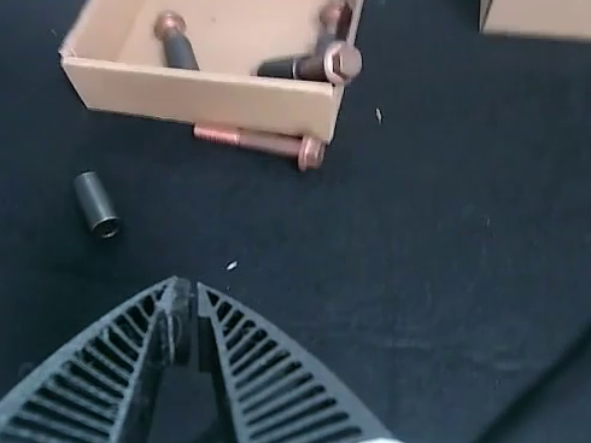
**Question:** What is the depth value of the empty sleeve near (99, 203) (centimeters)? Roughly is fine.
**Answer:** 28 cm.

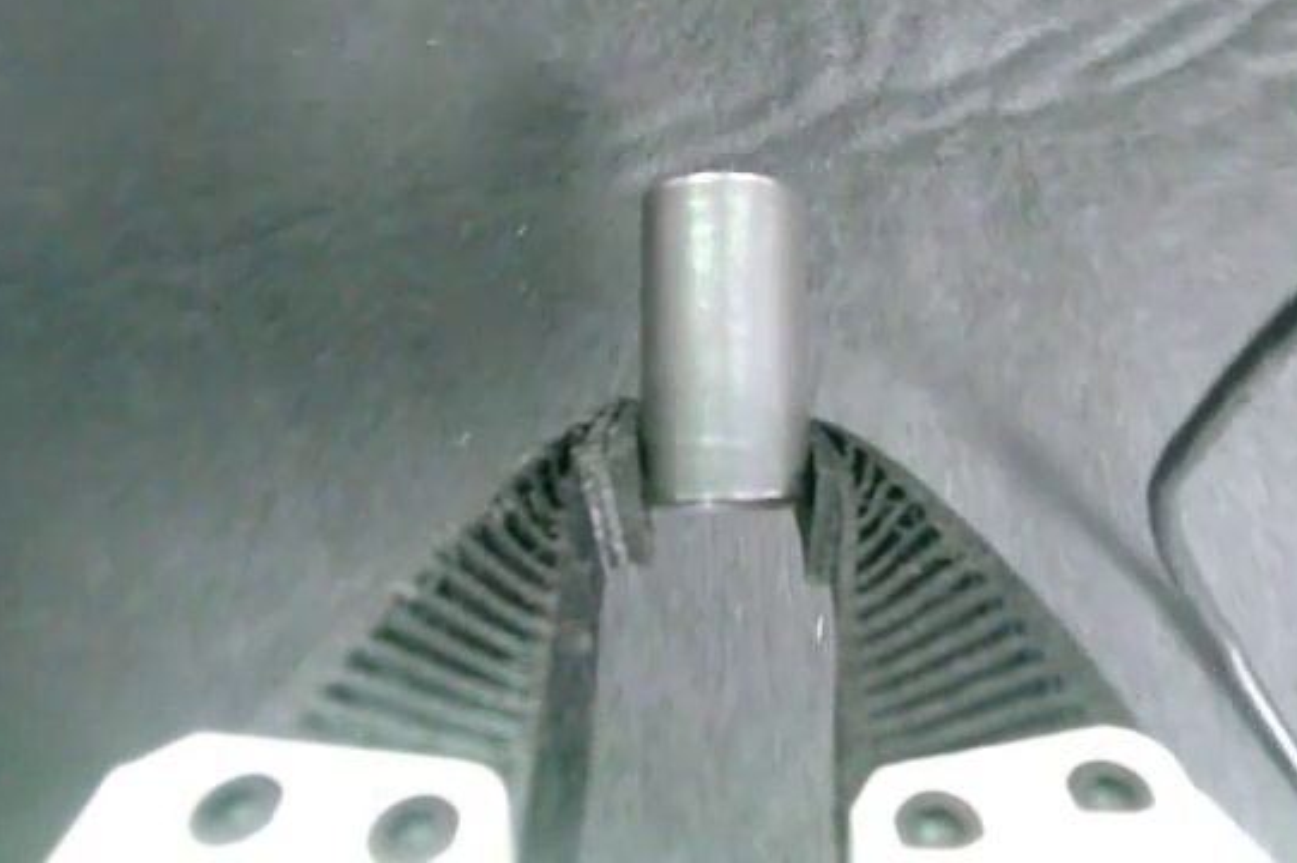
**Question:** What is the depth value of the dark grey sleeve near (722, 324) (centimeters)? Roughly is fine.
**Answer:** 13 cm.

